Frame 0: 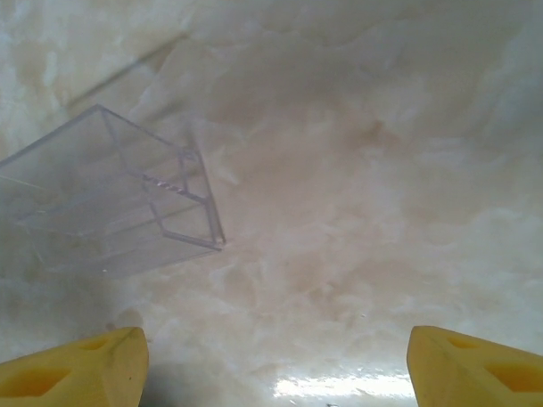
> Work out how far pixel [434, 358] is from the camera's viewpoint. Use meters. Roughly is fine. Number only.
0.08
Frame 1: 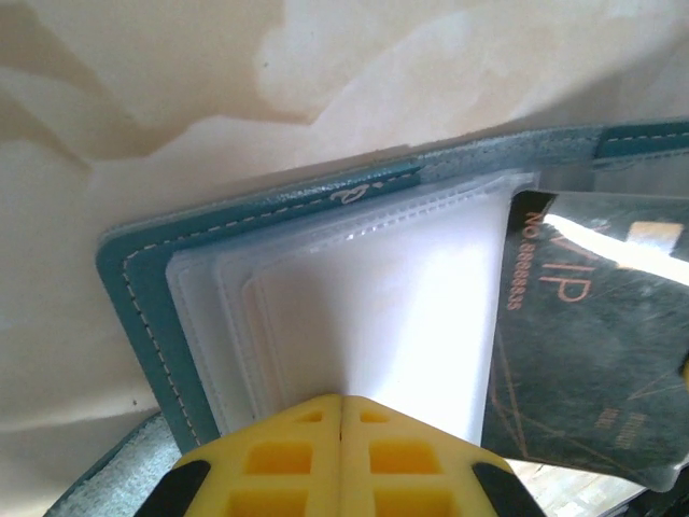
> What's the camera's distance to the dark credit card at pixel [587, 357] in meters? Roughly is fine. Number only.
0.10
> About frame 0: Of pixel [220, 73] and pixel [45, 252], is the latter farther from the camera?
Yep
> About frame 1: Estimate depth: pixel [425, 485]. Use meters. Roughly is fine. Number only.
0.06
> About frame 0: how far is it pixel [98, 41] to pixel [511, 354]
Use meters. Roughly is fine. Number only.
0.28
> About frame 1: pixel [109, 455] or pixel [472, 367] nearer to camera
pixel [109, 455]
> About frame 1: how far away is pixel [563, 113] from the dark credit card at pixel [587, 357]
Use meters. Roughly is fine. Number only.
0.06
